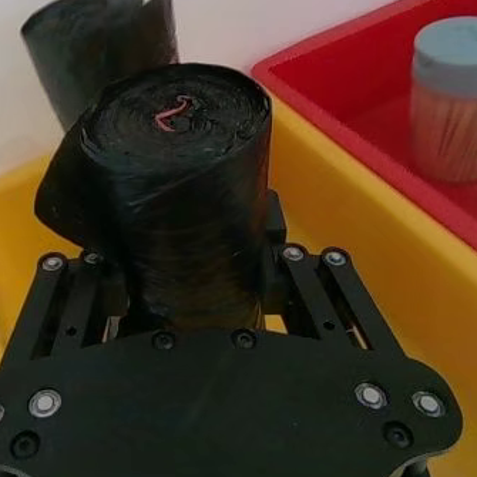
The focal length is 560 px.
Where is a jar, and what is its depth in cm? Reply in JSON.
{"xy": [467, 56], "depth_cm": 27.8}
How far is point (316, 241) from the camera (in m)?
0.300
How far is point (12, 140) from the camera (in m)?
0.310
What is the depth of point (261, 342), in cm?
11.1
